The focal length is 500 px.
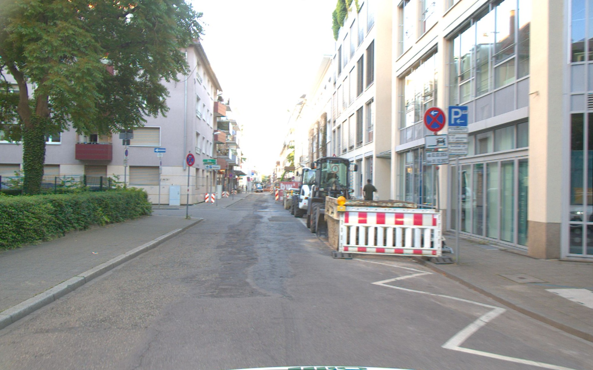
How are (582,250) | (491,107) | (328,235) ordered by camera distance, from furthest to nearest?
(328,235), (491,107), (582,250)

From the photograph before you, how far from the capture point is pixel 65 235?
45.9ft

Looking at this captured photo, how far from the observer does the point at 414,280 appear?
8246 mm

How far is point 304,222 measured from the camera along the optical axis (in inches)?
830

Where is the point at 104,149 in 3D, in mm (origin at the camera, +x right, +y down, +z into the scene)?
(-14112, -2227, 35836)

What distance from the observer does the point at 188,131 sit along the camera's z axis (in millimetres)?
37135

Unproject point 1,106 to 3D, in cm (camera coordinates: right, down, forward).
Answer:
(-1406, -337, 2336)

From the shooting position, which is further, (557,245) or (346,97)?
(346,97)

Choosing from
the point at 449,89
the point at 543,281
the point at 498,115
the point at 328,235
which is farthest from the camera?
the point at 449,89

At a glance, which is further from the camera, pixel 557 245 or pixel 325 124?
pixel 325 124

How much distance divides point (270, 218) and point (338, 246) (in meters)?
10.7

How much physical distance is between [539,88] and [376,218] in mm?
4570

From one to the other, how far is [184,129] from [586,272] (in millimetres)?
31994

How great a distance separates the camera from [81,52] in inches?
552

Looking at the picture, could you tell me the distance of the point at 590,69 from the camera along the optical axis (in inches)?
415

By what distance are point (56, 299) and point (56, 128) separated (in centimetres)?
1797

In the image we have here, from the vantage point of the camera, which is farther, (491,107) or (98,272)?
(491,107)

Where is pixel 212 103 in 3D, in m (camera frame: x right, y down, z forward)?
(-8.86, -7.48, 49.76)

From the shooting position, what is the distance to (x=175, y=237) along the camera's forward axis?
50.9 ft

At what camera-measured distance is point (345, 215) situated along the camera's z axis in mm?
11096

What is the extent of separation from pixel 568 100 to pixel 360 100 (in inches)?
876

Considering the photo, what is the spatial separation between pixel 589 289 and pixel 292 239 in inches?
318

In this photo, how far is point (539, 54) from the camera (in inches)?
439
